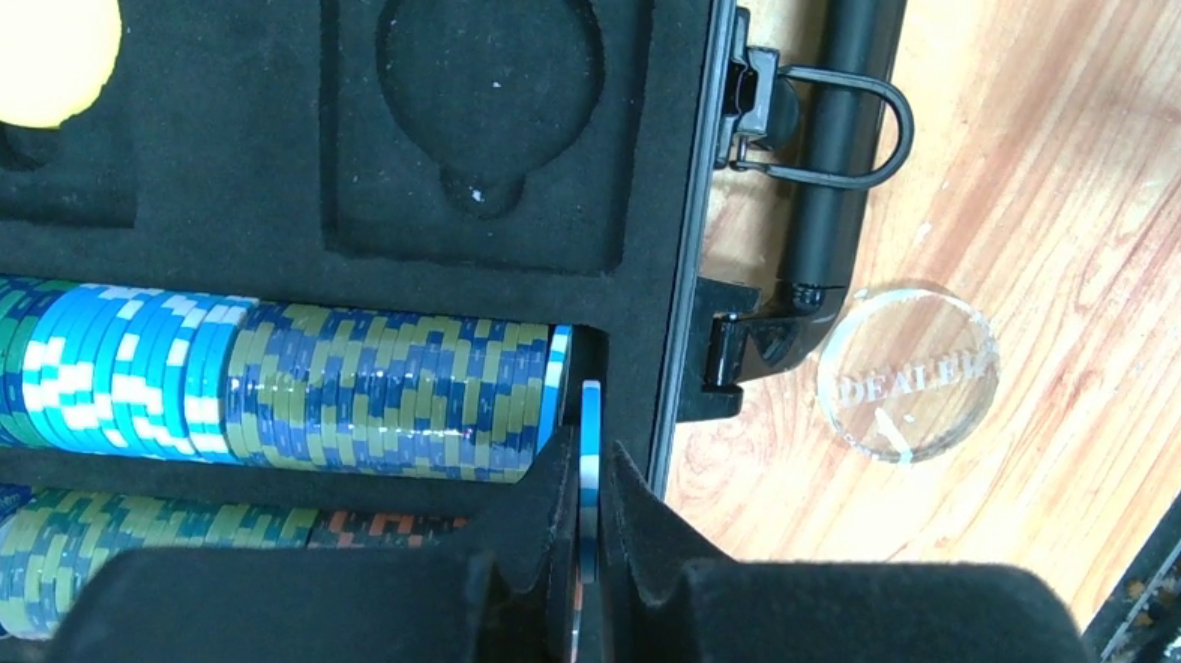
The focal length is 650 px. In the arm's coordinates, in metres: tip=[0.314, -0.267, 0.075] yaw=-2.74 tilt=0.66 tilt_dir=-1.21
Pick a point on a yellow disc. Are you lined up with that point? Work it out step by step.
Yellow disc: at (30, 48)
Spot straight below the gripper: (586, 382)
Gap right in the picture ~ -0.120 m
Gap up in the picture ~ 0.084 m
Picture right, in the arm's axes = (cos(yaw), sin(yaw)) = (cos(-2.74), sin(-2.74)) = (-0.920, -0.391)
Picture up, in the arm's axes = (-sin(yaw), cos(yaw)) = (0.391, -0.920)
Move = gap right * picture right + gap up * picture up = -0.120 * (-0.920, -0.391) + 0.084 * (0.391, -0.920) = (0.143, -0.030) m
Target = tip + move = (0.314, -0.267) + (0.143, -0.030) = (0.457, -0.297) m
Distance to move = sqrt(0.143**2 + (-0.030)**2) = 0.146 m
Lined up (within 0.02 m)? 0.146 >= 0.02, so no
